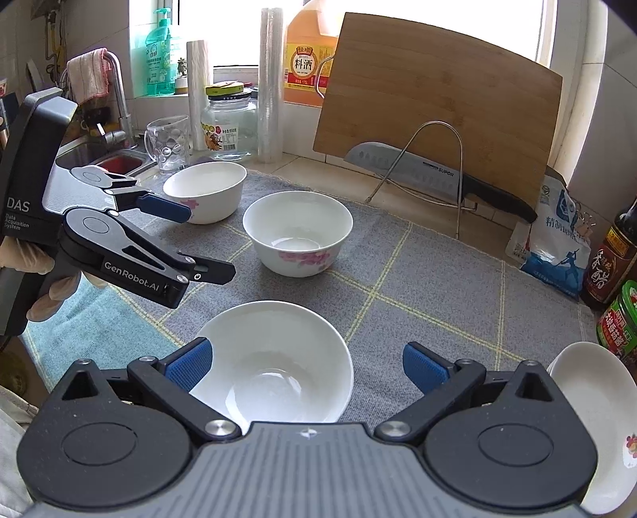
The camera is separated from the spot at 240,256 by 330 mm.
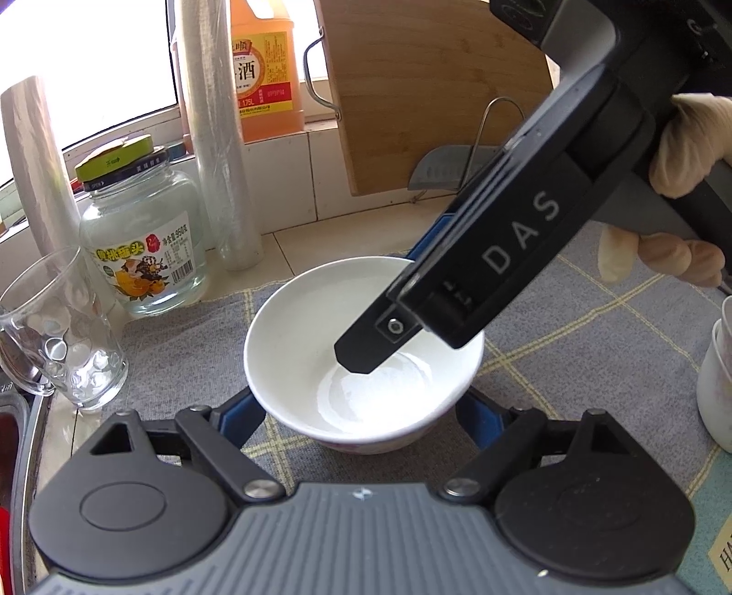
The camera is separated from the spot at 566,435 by 84 mm.
